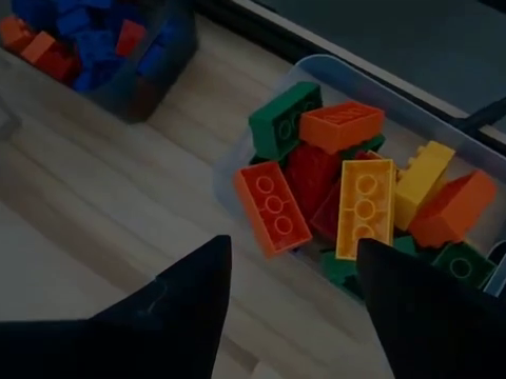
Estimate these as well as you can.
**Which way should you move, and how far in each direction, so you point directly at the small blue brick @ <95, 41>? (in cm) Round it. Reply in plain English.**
Go 17 cm to the left and 8 cm up.

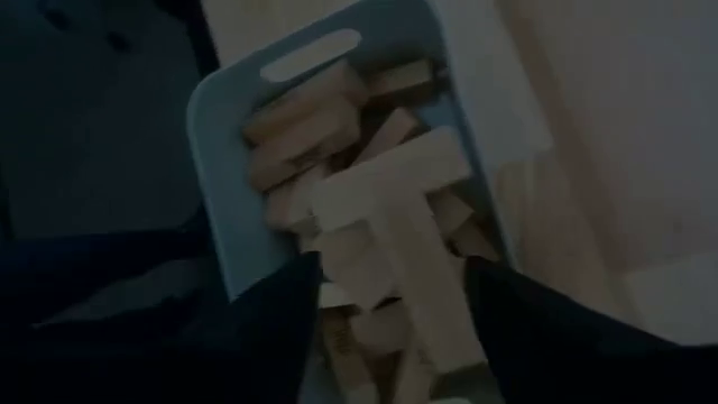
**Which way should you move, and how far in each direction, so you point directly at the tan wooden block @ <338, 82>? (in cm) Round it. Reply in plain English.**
Go 2 cm to the left and 5 cm up.

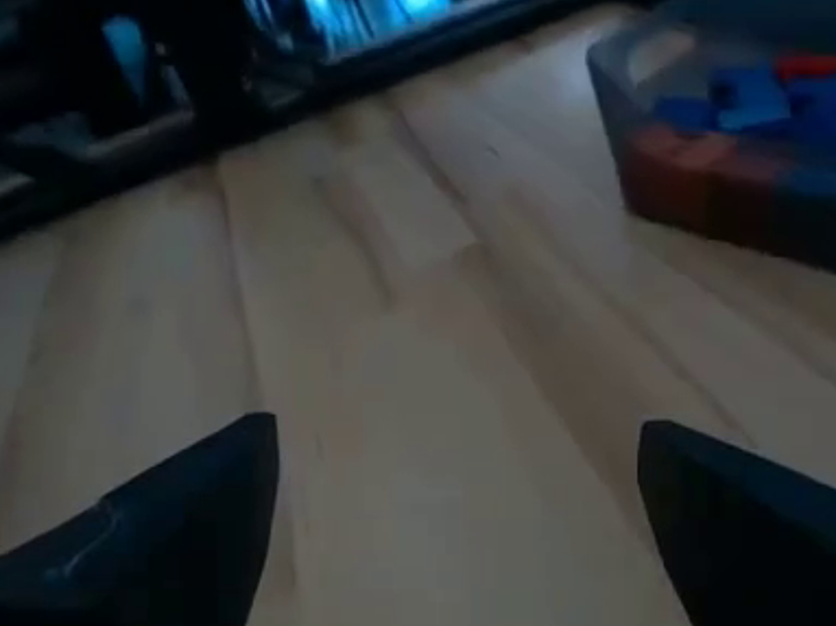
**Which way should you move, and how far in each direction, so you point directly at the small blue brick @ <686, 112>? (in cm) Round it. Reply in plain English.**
Go 13 cm to the right and 3 cm up.

